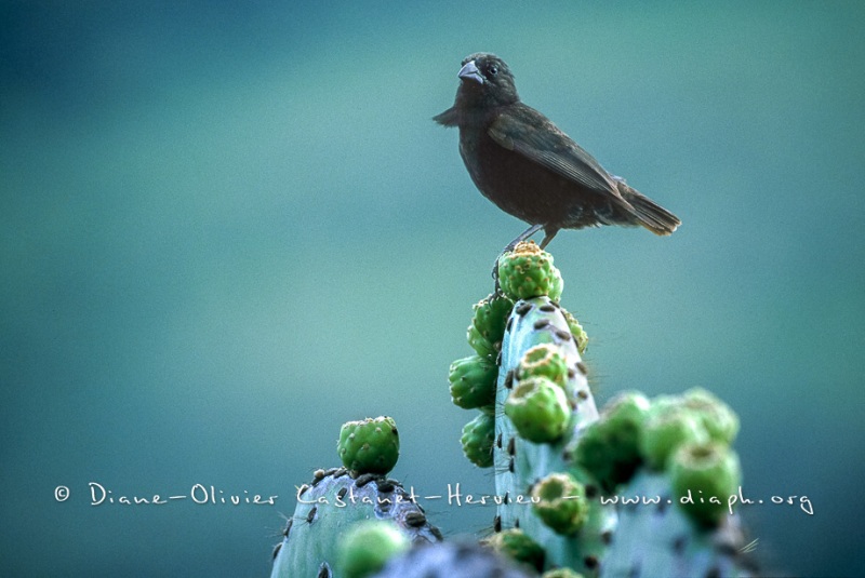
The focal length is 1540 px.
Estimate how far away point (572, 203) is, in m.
0.69
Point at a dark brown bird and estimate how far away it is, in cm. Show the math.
Pixel: (537, 161)
Endpoints: (457, 96), (669, 232)
Apparent span = √((669 - 457)² + (232 - 96)²) = 252 px
Real span ≈ 11.5 cm
Distance from the camera = focal length × real span / apparent span = 1540 × 11.5 / 252 = 70.3 cm
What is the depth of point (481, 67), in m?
0.73
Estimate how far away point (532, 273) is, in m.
0.50
